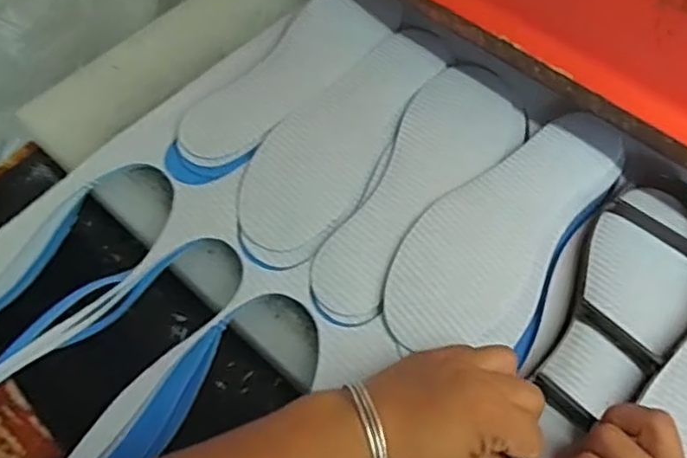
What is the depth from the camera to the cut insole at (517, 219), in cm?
50.6
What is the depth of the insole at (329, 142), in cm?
56.5
